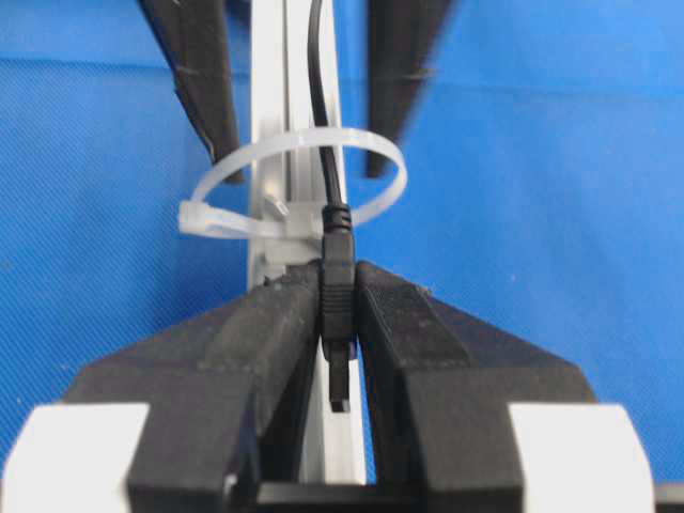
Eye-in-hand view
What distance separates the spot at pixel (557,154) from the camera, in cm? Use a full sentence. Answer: Seen from the camera, the spot at pixel (557,154) lies at a depth of 26.1 cm.
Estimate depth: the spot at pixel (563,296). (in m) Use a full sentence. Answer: The z-distance from the camera to the spot at pixel (563,296) is 0.228 m.
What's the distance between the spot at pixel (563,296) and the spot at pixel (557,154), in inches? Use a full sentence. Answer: The actual distance between the spot at pixel (563,296) and the spot at pixel (557,154) is close to 2.5 in.
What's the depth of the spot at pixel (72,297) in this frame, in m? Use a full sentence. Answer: The spot at pixel (72,297) lies at roughly 0.207 m from the camera.
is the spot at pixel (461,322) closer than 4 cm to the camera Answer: nope
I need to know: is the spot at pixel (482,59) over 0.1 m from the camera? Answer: yep
